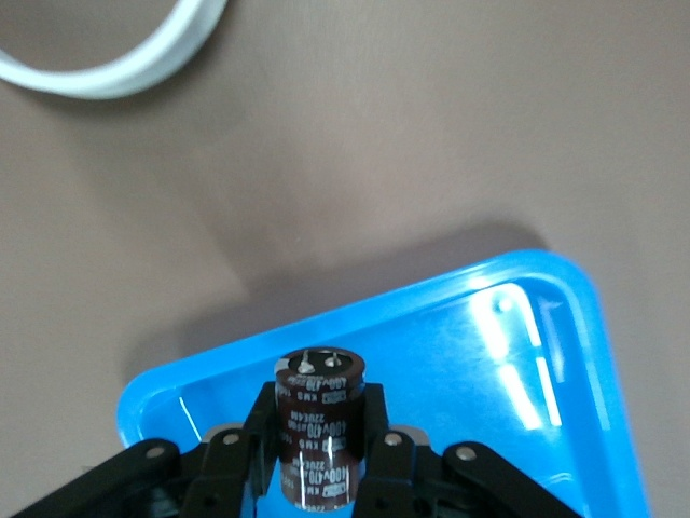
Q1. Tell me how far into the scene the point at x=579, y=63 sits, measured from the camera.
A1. 20.3 centimeters

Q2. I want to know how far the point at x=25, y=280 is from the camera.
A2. 24.4 centimeters

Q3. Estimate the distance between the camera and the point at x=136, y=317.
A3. 24.7 centimeters

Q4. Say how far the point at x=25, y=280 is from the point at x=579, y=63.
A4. 32.5 centimeters

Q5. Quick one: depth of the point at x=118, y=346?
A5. 25.2 centimeters

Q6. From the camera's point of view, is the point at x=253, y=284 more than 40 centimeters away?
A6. nope

